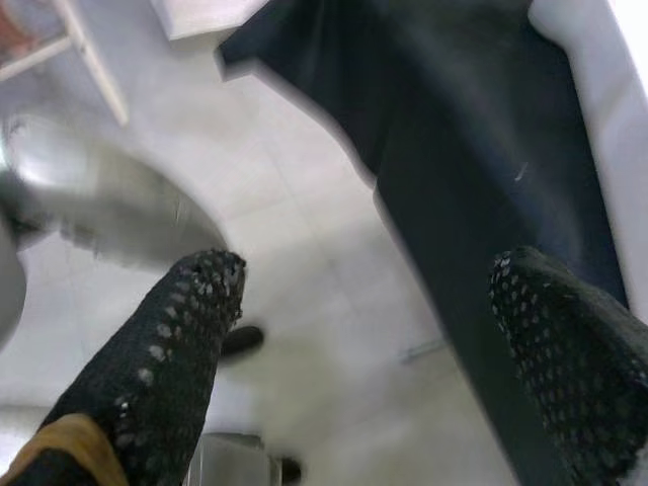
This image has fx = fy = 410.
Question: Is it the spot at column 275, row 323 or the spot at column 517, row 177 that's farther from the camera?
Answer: spot at column 275, row 323

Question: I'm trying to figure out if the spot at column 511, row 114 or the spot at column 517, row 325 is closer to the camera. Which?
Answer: spot at column 517, row 325

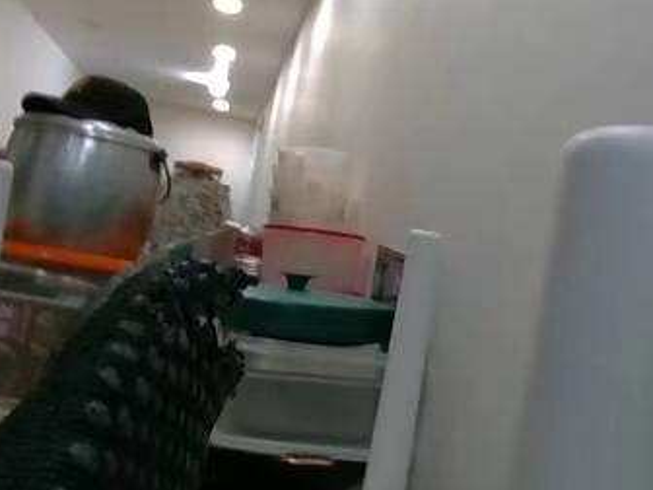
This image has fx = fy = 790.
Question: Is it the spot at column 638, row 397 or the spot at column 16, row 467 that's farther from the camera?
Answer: spot at column 638, row 397

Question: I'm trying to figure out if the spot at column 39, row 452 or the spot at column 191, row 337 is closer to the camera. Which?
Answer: spot at column 39, row 452

